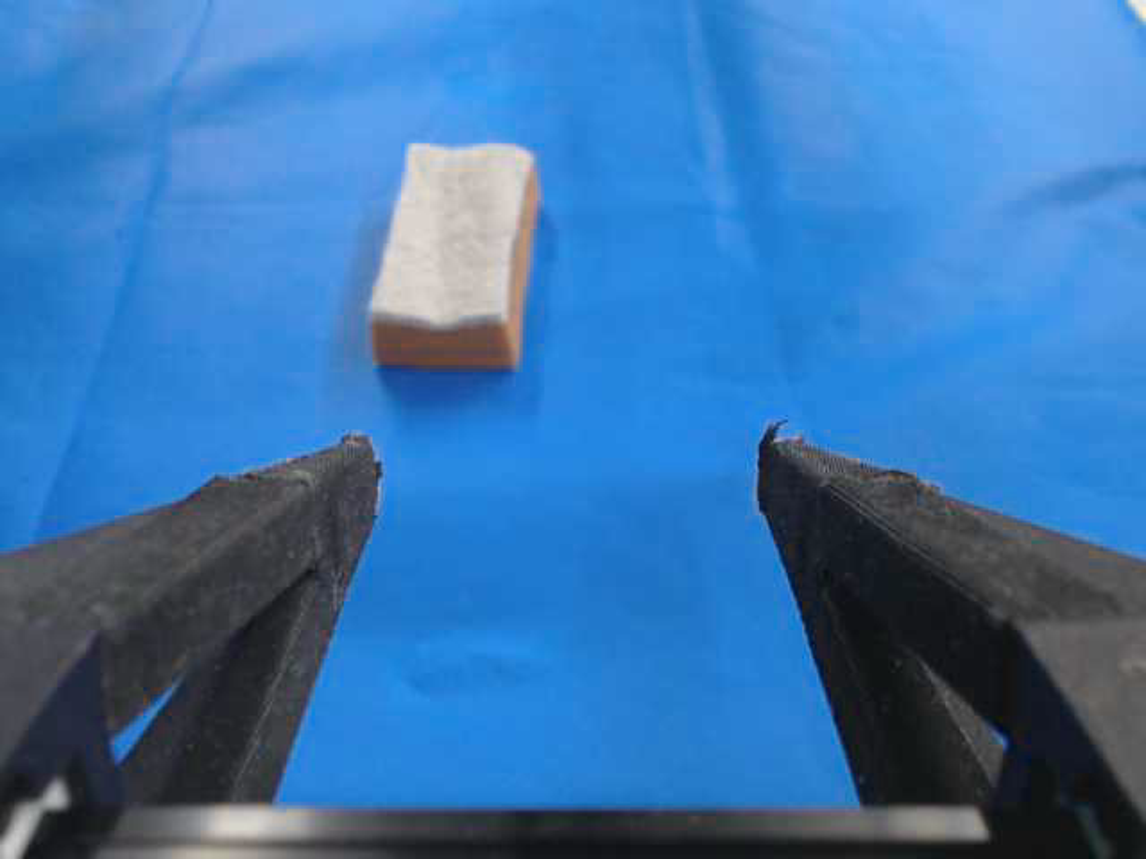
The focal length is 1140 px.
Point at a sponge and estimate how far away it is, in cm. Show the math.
Location: (448, 303)
Edge pixels: (386, 247), (528, 263)
Span in pixels = sqrt((528 - 386)^2 + (263 - 247)^2) = 143 px
Real span ≈ 6.0 cm
Distance = focal length * real span / span in pixels = 1140 * 6.0 / 143 = 47.8 cm
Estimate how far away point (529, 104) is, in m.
0.564
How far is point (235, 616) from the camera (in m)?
0.116
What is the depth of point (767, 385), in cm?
44.6
